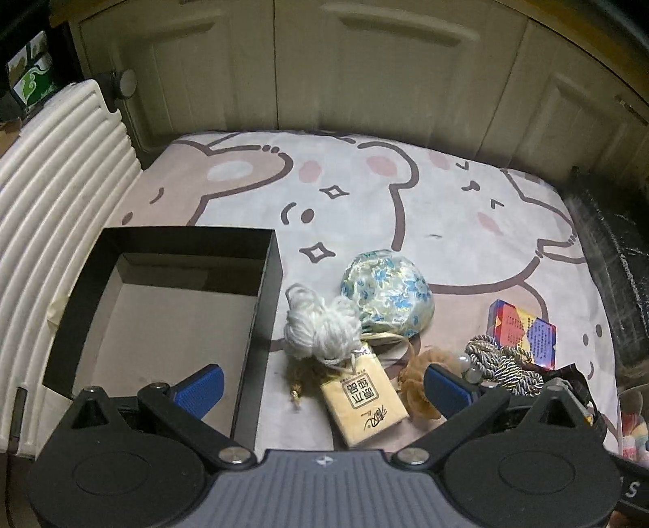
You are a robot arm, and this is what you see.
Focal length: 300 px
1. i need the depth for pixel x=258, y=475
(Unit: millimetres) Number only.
49
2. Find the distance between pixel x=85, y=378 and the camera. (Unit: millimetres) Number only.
219
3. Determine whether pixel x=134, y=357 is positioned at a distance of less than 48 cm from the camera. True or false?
True
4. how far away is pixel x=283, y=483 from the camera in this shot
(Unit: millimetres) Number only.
47
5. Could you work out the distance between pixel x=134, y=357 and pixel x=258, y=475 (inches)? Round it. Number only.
10
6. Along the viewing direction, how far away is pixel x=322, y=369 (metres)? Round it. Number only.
0.23
